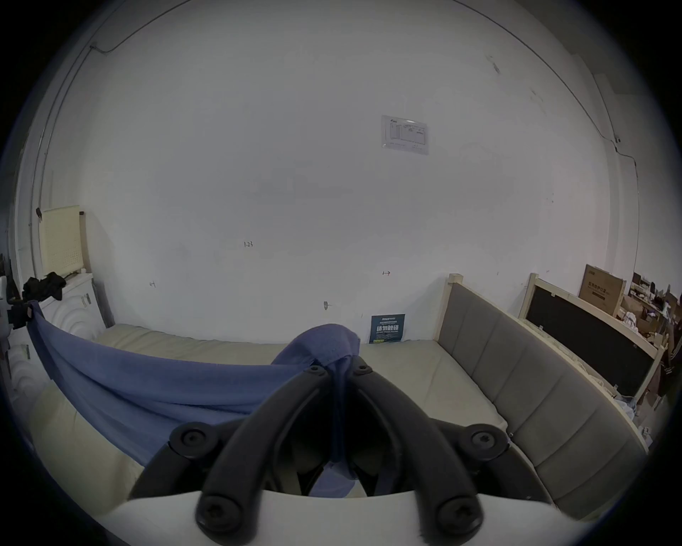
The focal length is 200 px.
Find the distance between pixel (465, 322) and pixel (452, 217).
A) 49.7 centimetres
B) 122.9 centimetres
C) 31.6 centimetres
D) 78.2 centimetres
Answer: A) 49.7 centimetres
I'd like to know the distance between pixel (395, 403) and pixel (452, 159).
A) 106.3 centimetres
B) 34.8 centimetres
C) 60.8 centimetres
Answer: A) 106.3 centimetres
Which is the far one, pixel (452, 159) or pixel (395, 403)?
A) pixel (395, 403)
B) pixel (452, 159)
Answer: B) pixel (452, 159)
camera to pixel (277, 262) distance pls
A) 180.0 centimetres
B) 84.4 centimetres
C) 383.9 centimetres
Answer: B) 84.4 centimetres
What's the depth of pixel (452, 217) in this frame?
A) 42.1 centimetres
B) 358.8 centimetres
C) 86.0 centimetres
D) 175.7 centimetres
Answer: C) 86.0 centimetres
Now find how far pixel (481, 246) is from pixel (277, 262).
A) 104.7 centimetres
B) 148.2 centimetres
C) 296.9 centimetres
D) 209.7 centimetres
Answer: A) 104.7 centimetres
